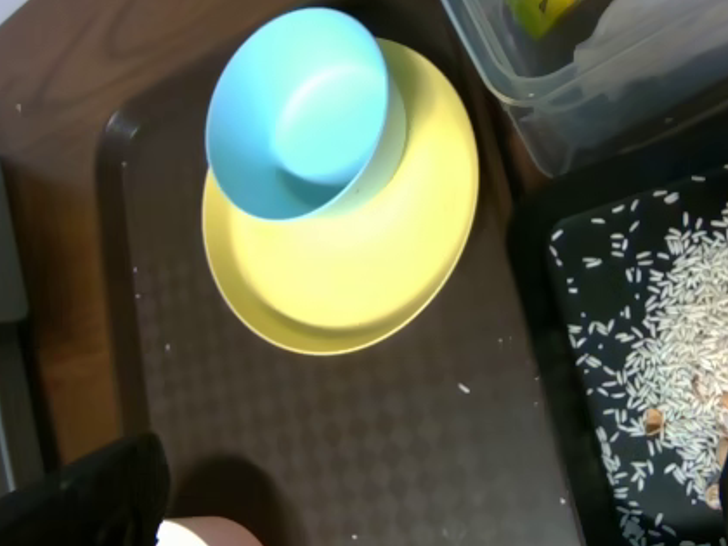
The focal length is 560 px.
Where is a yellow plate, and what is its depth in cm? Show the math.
Pixel: (328, 279)
Endpoints: (232, 307), (468, 122)
Apparent size = sqrt((468 - 232)^2 + (307 - 122)^2) = 300 px
Real size ≈ 18.0 cm
Depth = focal length * real size / apparent size = 560 * 18.0 / 300 = 33.6 cm
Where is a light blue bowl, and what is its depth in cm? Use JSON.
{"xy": [305, 115], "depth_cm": 35.0}
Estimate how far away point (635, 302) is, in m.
0.27
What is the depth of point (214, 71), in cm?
38.4
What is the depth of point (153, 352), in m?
0.39
